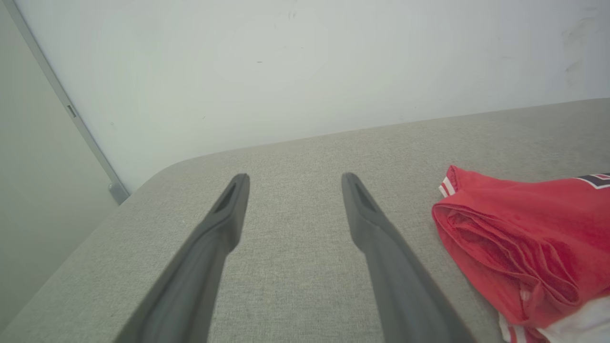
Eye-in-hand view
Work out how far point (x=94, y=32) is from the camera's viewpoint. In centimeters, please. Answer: roughly 60.1cm
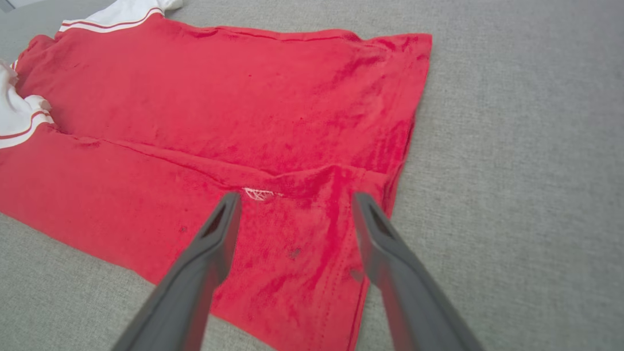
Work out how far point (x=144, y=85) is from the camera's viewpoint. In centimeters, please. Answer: roughly 25.4cm
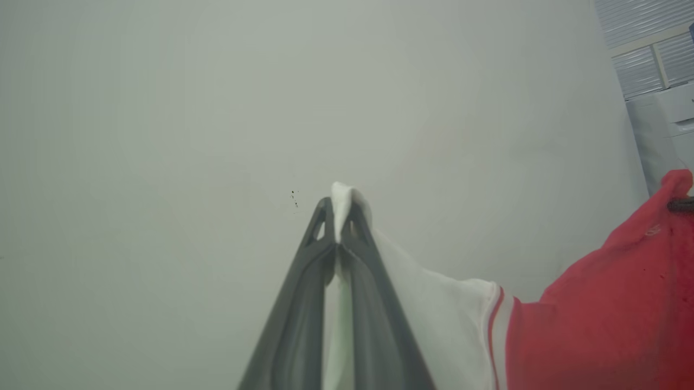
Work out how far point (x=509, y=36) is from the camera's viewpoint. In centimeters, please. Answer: roughly 56.9cm
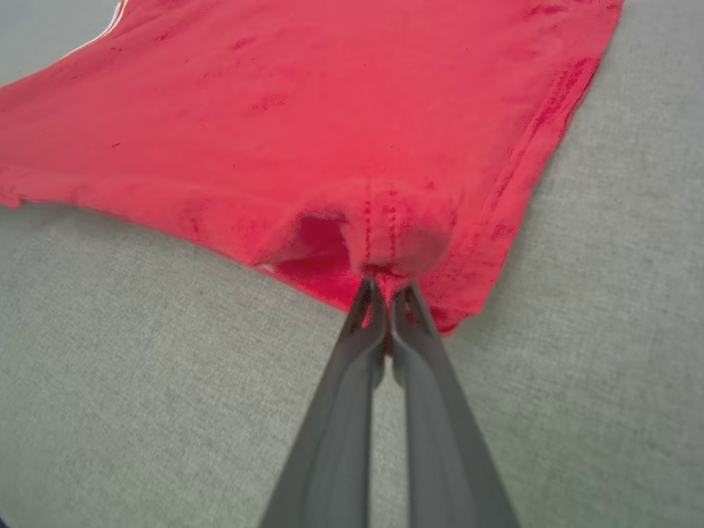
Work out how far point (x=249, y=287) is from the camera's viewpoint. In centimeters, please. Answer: roughly 17.7cm
